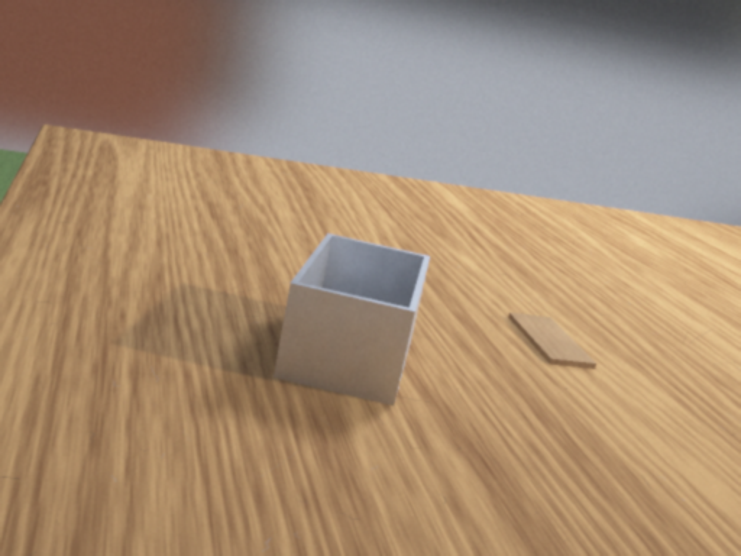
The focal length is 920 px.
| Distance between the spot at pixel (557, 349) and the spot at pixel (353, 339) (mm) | 175 |
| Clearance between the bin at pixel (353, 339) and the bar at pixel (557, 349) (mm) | 81 |
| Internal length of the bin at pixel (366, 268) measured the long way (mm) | 99 |
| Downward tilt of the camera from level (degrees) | 17 |
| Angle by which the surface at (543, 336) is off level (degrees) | 1 |
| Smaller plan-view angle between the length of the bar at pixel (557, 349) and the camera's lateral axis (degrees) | 79 |
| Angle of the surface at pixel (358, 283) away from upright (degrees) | 0 |
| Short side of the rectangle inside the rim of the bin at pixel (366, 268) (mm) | 56 |
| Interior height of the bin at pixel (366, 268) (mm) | 48 |
